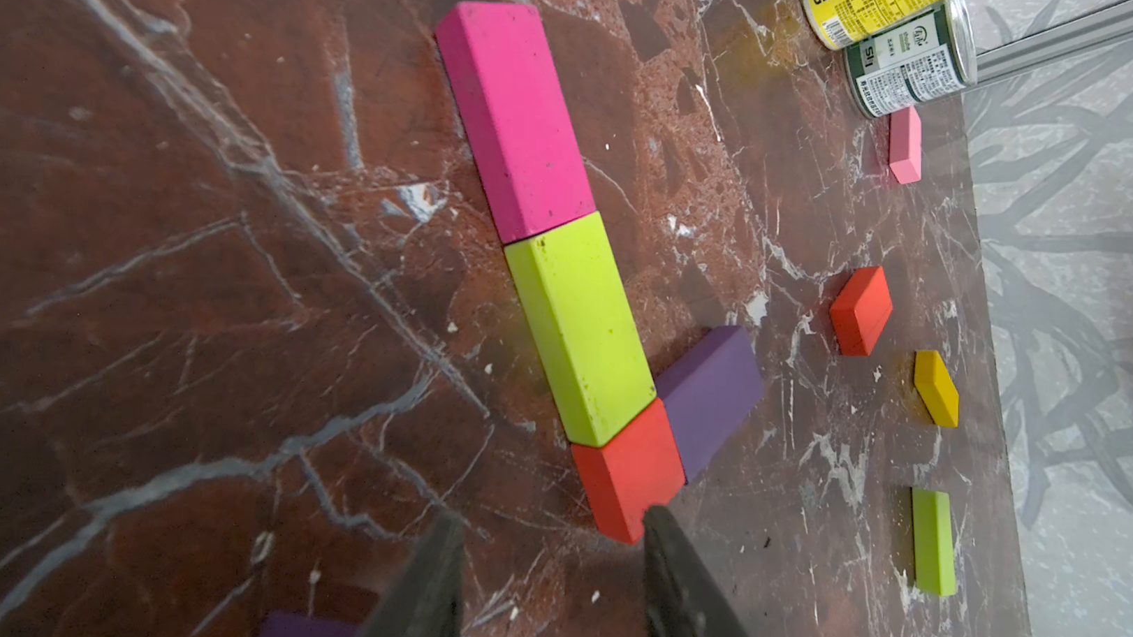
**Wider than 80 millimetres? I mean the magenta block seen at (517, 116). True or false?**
False.

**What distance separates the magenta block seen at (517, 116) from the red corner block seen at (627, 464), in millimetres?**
100 millimetres.

